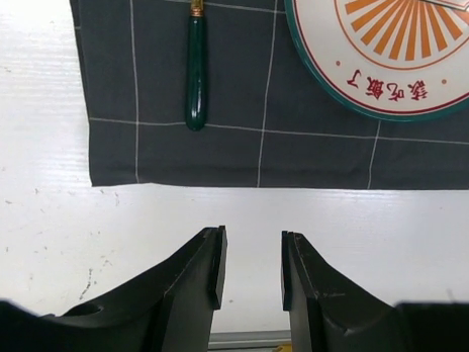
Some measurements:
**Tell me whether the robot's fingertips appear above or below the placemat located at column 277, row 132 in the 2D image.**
Below.

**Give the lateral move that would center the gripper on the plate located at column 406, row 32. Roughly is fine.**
109 millimeters to the right.

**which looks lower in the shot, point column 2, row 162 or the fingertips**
The fingertips.

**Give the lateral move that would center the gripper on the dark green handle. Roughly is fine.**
47 millimeters to the left.

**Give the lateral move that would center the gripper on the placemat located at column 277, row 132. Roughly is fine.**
13 millimeters to the right.

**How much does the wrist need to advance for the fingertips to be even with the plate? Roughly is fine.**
~199 millimeters.

